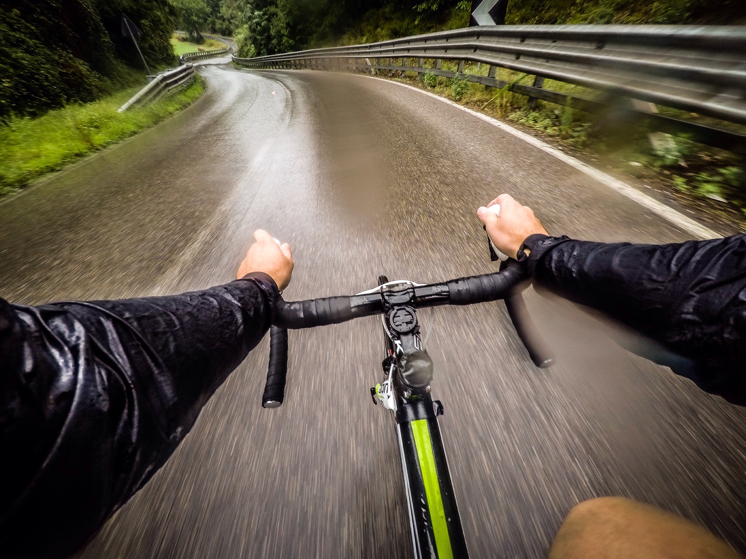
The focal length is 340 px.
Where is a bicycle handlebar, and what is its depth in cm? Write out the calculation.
Location: (409, 298)
Endpoints: (271, 338), (519, 294)
Size in the image = sqrt((519 - 271)^2 + (338 - 294)^2) = 252 px
True size: about 41.0 cm
Depth = focal length * true size / size in the image = 340 * 41.0 / 252 = 55.3 cm
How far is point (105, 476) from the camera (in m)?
0.350
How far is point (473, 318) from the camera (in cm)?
78.6
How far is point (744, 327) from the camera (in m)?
0.434
